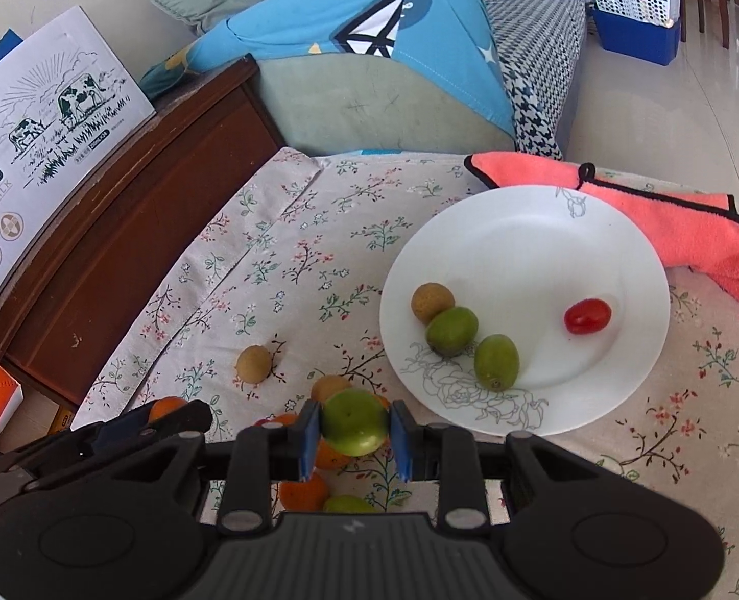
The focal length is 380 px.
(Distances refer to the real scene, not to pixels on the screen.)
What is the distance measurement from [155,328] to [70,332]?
0.10 m

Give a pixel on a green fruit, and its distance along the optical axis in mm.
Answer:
(354, 422), 132 mm

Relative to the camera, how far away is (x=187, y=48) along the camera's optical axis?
449 millimetres

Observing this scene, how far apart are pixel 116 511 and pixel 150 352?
0.36 m

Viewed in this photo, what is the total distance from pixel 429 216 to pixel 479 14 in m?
0.21

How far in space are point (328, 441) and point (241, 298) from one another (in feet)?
0.86

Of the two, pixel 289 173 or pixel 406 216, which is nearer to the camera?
pixel 406 216

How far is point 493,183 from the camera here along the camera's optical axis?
0.31 m

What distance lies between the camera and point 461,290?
0.883 ft

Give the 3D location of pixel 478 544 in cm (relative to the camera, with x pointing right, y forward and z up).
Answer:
(1.8, 4.9, -3.8)

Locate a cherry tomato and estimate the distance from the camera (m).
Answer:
(587, 315), 0.201 m

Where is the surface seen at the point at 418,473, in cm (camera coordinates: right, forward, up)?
(1.4, 9.5, -4.7)

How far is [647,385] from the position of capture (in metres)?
0.18

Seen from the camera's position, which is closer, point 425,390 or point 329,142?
point 425,390

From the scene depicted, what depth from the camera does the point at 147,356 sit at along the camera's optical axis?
0.35m

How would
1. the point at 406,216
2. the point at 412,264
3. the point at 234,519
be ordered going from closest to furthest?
the point at 234,519 < the point at 412,264 < the point at 406,216

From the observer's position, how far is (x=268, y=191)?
444 mm

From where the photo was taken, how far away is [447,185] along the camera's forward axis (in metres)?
0.36

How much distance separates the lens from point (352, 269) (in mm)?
333
